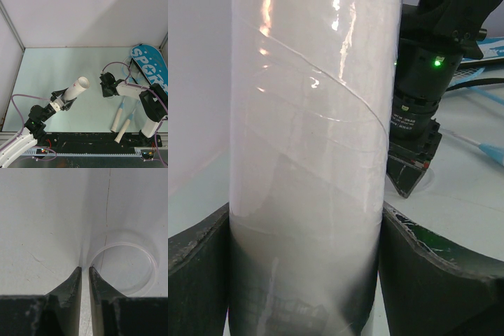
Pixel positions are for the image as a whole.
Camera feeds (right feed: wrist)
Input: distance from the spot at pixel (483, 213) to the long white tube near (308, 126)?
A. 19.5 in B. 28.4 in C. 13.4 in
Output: C
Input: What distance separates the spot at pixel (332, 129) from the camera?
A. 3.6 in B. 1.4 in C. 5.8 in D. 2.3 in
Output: A
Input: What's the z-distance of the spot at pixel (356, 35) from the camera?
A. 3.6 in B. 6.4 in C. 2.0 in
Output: A
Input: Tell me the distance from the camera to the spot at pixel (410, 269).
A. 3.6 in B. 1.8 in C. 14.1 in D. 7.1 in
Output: A
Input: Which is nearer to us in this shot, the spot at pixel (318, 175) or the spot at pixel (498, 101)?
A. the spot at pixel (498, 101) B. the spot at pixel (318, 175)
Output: B
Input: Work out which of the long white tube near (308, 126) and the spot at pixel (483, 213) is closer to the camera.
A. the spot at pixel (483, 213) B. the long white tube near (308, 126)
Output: B
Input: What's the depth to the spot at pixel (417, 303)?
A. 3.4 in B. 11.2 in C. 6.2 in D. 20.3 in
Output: A
